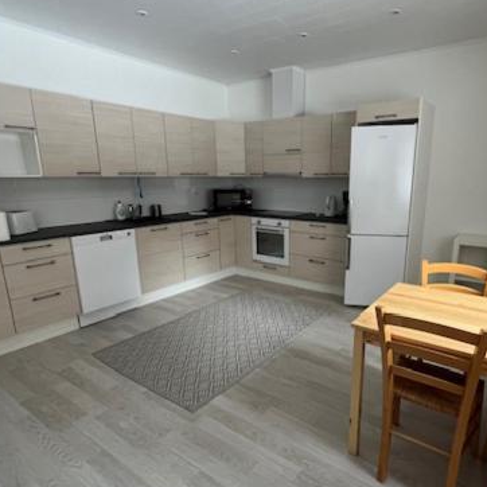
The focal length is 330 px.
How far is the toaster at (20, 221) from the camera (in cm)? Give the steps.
Opposite edges: (7, 223), (36, 223)
Physical size ≈ 25.6 cm
Size in pixels = 36 − 7 = 29 px
Distance = focal length × physical size ÷ size in pixels = 330 × 25.6 ÷ 29 = 291.3 cm
